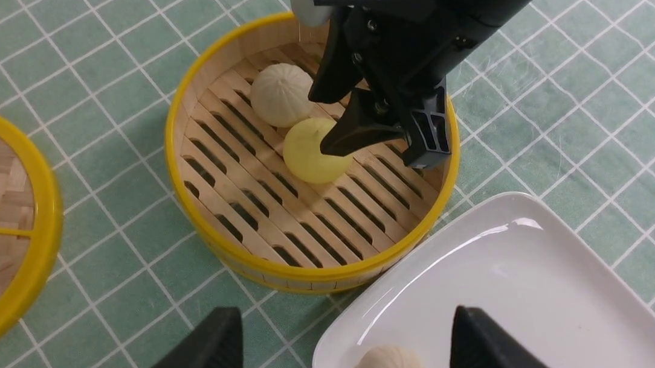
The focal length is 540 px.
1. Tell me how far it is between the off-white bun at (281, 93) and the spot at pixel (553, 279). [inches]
10 inches
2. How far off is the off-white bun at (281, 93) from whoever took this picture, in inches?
16 inches
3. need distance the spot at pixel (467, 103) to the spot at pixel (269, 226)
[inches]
9 inches
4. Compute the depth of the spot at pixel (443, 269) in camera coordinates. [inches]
17 inches
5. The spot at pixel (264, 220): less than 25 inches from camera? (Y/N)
Y
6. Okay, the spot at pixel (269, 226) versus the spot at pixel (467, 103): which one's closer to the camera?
the spot at pixel (269, 226)
